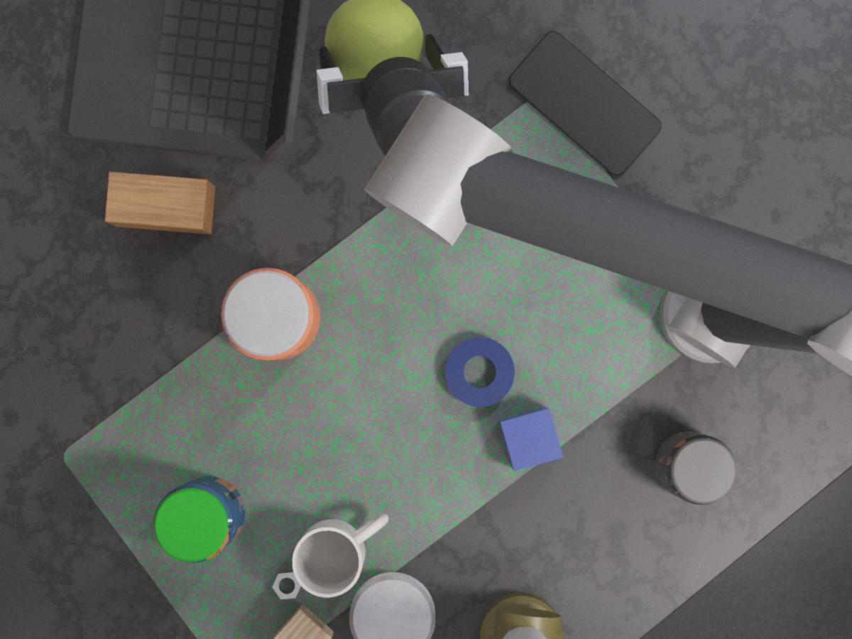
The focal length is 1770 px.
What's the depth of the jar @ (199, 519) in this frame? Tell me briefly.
From the lens, the jar @ (199, 519) is about 5.4 ft away.
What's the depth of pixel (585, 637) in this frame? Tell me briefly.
From the lens, pixel (585, 637) is about 5.8 ft away.
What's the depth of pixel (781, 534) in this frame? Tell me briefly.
From the lens, pixel (781, 534) is about 7.9 ft away.
